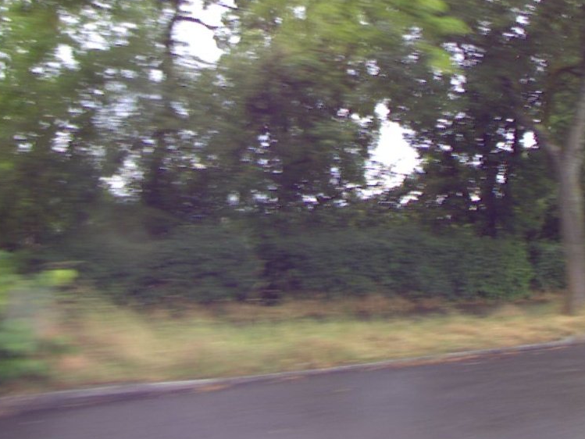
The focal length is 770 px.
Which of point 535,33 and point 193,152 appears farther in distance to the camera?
point 193,152

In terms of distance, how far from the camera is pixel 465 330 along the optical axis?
31.8 ft

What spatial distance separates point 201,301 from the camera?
12.3 meters

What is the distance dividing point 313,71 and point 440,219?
479 cm

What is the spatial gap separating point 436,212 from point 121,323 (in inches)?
383

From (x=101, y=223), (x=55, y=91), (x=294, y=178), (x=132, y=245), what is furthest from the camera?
(x=294, y=178)

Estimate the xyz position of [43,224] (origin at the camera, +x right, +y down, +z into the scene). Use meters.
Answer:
(-3.98, 0.07, 12.05)

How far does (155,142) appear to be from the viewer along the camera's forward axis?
37.1 feet

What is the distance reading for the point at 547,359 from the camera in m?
8.57

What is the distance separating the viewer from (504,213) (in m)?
17.1

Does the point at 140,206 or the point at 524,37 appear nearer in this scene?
the point at 524,37

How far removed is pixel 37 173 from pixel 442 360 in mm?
6079

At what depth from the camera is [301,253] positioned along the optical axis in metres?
13.1

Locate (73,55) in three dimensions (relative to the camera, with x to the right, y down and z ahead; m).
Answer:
(-3.37, -2.42, 11.54)

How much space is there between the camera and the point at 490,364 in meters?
8.53

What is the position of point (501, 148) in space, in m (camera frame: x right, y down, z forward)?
(4.47, -1.49, 16.87)

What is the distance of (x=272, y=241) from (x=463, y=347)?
4.85 meters

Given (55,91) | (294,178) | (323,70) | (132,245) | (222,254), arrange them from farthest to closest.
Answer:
(323,70) → (294,178) → (222,254) → (132,245) → (55,91)

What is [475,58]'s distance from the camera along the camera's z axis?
10.8m

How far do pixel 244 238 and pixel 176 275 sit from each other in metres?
2.12

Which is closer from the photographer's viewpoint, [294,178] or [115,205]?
[115,205]

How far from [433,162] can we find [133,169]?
7252 mm

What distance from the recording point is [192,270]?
11.9m
